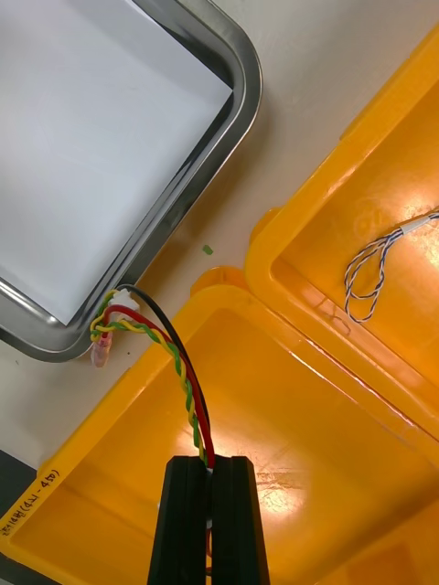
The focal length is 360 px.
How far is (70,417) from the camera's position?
332mm

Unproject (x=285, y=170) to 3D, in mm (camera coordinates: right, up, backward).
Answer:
(51, 84, -249)

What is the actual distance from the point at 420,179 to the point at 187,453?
298 mm

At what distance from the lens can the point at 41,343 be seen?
273 millimetres

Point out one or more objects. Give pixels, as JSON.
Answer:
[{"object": "yellow bin", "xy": [82, 461]}]

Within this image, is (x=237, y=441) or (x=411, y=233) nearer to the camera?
(x=411, y=233)

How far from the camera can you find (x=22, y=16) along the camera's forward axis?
21.9 centimetres

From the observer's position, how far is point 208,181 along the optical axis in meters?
0.222

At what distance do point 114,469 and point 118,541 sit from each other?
7.9cm

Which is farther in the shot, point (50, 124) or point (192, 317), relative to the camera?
point (50, 124)

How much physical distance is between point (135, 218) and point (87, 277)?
6.1 cm

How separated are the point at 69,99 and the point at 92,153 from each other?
3.5 centimetres

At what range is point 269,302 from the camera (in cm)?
21.1

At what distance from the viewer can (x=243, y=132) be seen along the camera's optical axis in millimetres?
212

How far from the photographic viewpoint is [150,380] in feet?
0.765

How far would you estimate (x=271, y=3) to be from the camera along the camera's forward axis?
0.215 metres

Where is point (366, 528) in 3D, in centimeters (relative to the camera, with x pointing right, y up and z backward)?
(15.8, -24.2, -36.4)

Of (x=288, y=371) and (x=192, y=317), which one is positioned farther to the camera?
(x=288, y=371)
